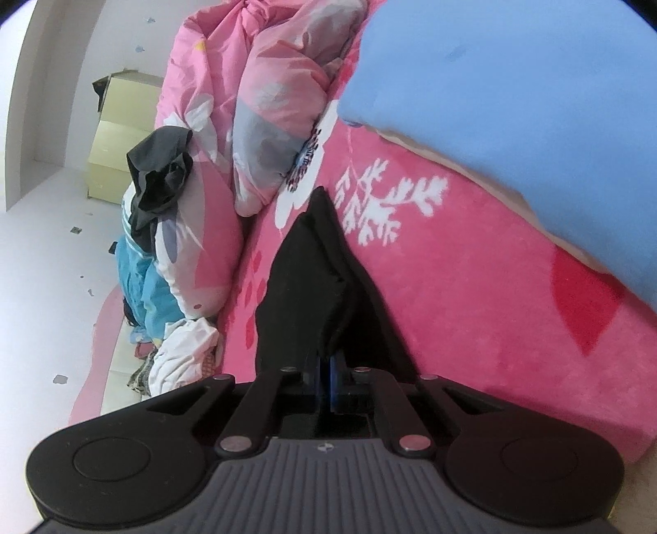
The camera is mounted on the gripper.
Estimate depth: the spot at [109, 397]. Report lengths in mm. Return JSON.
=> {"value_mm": 1060}
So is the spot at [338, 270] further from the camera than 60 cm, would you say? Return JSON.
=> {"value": false}
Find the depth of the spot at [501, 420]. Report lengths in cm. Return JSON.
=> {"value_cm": 6.1}
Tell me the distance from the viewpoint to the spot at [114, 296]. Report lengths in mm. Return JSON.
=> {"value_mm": 1460}
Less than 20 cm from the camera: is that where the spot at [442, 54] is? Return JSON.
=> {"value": true}
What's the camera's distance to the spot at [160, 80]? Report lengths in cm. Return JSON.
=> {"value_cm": 165.9}
